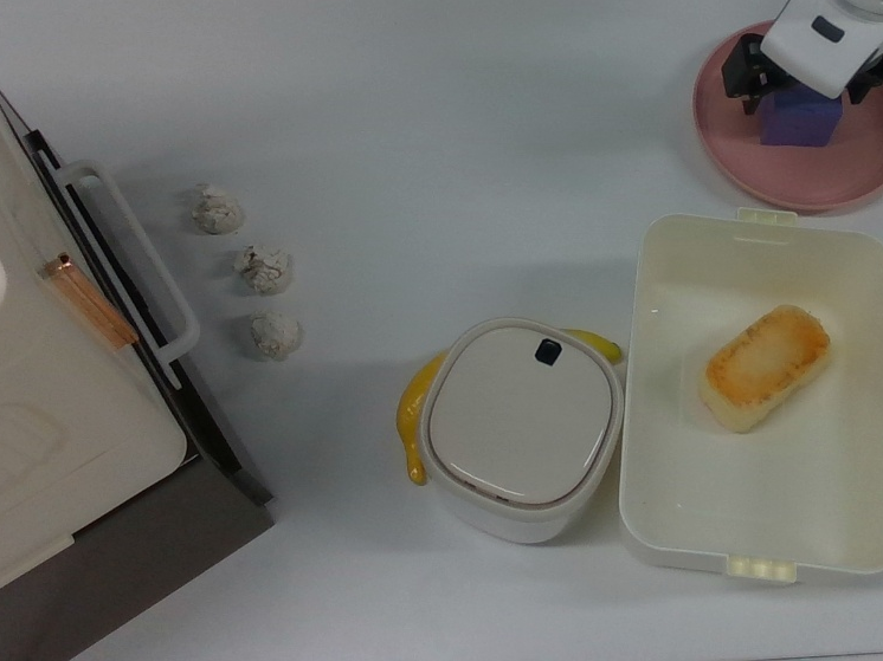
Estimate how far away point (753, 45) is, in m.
0.809
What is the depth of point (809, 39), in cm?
70.4
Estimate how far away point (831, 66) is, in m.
0.700
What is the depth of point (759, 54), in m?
0.807
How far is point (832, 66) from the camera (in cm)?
70.0
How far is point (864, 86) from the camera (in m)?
0.877
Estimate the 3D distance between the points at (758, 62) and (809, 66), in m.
0.105
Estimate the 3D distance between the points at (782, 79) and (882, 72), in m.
0.092
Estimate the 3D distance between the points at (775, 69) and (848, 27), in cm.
14.8
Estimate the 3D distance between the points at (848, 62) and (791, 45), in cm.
3.9
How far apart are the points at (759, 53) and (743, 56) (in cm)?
1.3
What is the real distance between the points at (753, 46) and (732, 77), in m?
0.048
